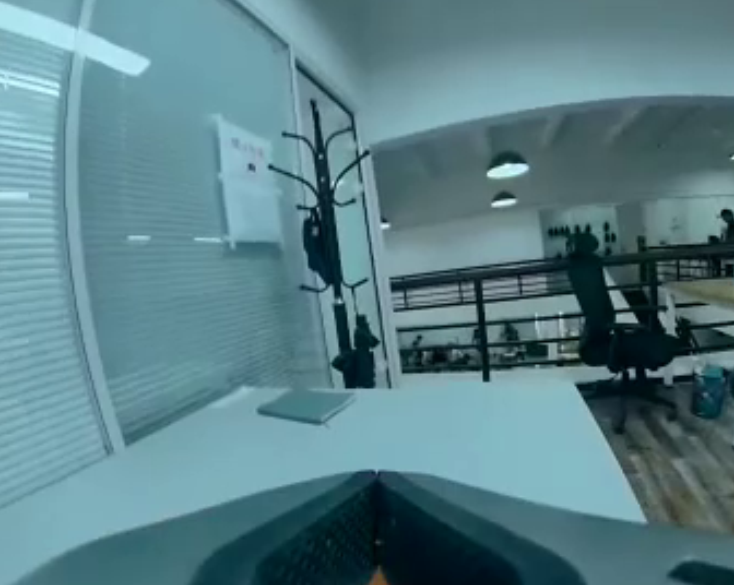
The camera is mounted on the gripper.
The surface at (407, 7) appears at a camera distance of 241.9 cm.
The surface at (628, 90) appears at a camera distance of 186.3 cm.
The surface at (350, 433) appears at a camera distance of 65.6 cm.
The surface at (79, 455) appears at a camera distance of 56.9 cm.
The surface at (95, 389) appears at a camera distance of 63.7 cm.
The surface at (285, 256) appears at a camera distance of 144.1 cm.
